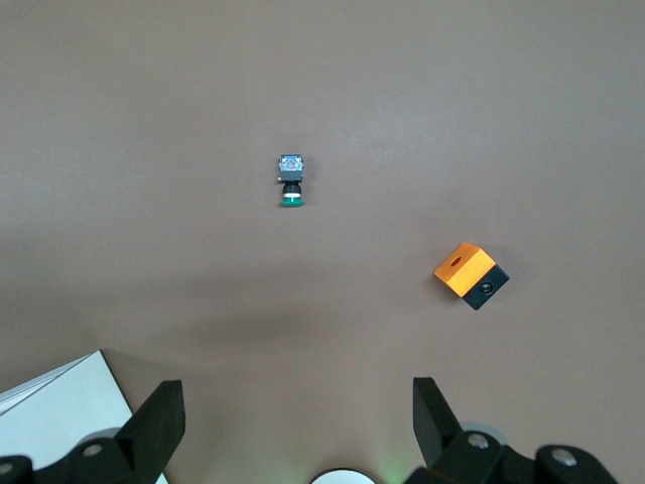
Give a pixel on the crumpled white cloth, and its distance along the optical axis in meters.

I can't find the crumpled white cloth in this picture.

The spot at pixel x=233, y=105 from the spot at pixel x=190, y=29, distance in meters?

The spot at pixel x=233, y=105 and the spot at pixel x=190, y=29 sit about 0.131 metres from each other.

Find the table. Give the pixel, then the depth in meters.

x=298, y=396, 0.682 metres

